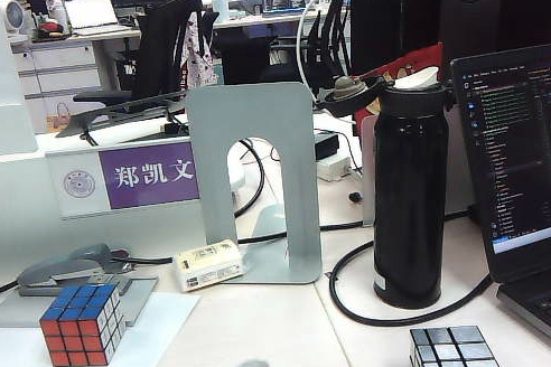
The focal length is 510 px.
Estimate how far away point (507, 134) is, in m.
0.550
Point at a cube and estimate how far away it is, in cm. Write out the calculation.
Position in the image: (82, 325)
Edge pixels: (40, 326), (124, 326)
Size in pixels = 124 - 40 = 84 px
Real size ≈ 8.5 cm
Depth = focal length · real size / size in pixels = 510 · 8.5 / 84 = 51.6 cm
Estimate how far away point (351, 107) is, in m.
0.492
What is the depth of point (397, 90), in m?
0.484
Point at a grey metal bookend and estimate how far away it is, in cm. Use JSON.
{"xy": [273, 112], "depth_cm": 59.5}
